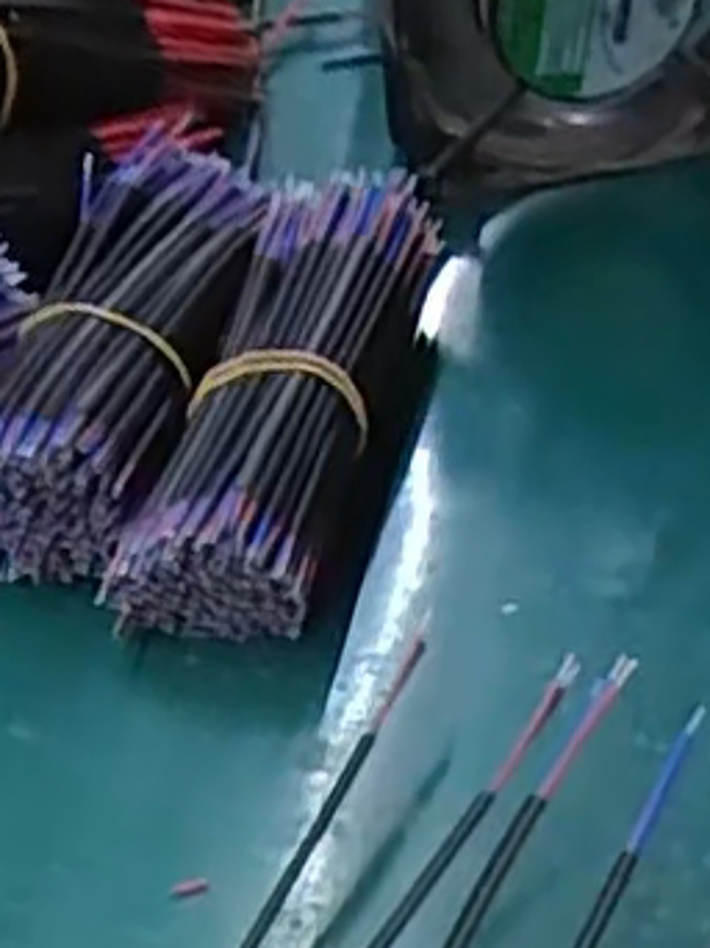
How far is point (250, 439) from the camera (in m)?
0.406
